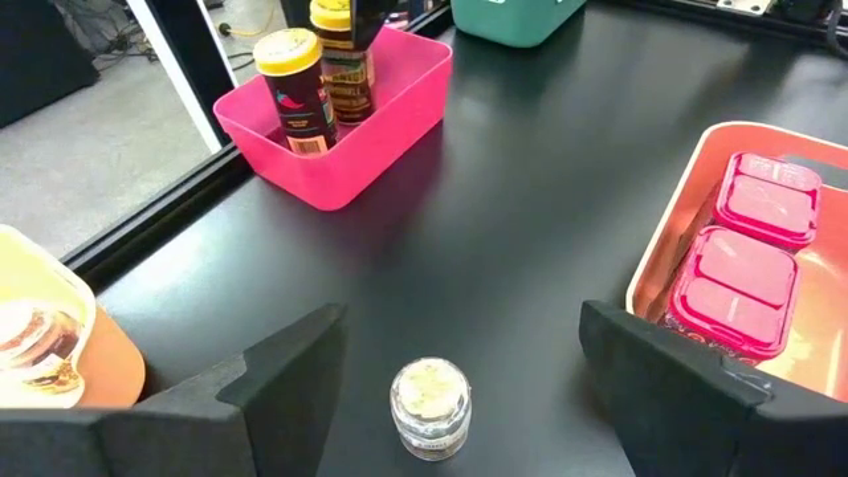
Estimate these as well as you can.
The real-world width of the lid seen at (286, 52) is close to 4.7 cm.
